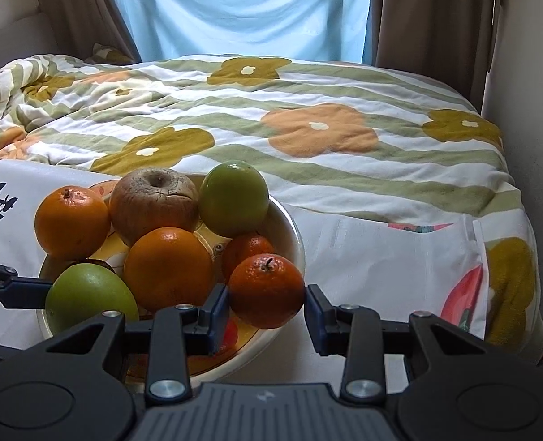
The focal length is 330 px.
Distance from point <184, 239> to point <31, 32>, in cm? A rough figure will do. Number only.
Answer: 182
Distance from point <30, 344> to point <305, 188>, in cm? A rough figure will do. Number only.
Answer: 52
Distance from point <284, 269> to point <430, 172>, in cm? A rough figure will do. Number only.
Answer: 60
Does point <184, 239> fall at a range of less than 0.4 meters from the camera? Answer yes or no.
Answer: yes
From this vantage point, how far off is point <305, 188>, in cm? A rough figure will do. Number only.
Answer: 62
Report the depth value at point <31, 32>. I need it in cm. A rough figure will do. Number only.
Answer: 118
